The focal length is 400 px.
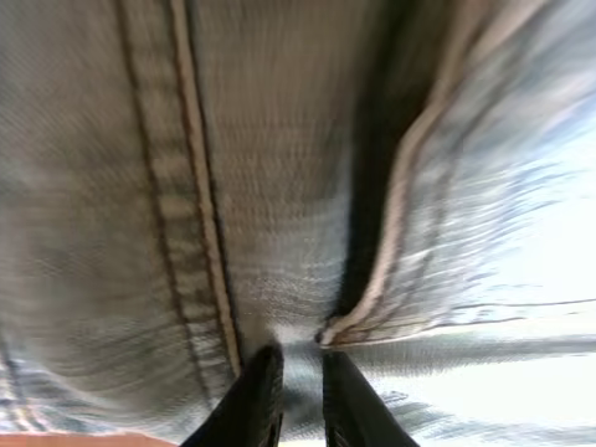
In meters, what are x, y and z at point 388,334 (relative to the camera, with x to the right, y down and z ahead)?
(0.024, 0.030, 0.108)

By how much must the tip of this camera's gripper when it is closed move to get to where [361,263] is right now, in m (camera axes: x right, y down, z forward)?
(0.014, -0.024, 0.001)

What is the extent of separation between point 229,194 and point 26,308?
67mm

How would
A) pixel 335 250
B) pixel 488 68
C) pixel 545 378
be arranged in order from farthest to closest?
pixel 545 378 > pixel 335 250 > pixel 488 68

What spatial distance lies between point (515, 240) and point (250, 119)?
0.07 metres

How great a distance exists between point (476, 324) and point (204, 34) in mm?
94

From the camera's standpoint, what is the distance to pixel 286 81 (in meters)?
0.08

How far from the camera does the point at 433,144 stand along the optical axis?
0.08 meters

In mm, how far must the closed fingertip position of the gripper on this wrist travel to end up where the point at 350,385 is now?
24

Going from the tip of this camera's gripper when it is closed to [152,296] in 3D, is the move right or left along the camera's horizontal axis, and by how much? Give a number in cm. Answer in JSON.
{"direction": "left", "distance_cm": 3.9}

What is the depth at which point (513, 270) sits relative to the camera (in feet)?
0.32

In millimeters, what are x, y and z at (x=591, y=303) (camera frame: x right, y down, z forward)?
(75, 21, 101)

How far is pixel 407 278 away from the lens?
0.322ft

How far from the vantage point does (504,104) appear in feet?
0.25

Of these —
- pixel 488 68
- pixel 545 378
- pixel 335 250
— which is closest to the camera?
pixel 488 68

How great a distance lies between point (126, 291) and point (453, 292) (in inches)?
3.28

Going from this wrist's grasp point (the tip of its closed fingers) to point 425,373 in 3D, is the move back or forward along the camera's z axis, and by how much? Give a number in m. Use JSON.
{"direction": "forward", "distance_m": 0.020}

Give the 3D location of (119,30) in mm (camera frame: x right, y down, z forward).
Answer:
(-32, -35, 73)

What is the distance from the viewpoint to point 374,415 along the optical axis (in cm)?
6.3

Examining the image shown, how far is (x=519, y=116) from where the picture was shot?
0.08 meters

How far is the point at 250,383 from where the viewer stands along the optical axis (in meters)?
0.07

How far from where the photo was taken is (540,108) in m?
0.08

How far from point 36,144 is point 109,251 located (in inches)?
1.11

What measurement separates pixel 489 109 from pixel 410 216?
2.7 centimetres

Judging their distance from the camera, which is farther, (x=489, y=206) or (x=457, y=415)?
(x=457, y=415)

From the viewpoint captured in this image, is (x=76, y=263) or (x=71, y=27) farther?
(x=76, y=263)
